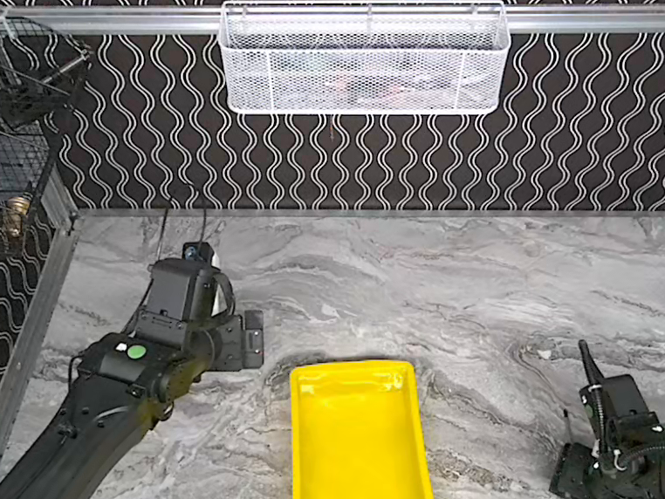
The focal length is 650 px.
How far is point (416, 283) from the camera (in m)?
1.132
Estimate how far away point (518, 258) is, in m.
1.177
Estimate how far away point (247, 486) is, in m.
0.903
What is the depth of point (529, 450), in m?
0.939
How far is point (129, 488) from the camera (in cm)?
90.0
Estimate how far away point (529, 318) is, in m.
1.085
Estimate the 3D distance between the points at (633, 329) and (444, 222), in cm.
37.5
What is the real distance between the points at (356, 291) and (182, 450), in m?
0.384
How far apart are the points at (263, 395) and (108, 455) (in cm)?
47.6
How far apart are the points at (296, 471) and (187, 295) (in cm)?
33.8
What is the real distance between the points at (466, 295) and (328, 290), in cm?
23.7
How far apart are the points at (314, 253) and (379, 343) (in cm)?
22.0
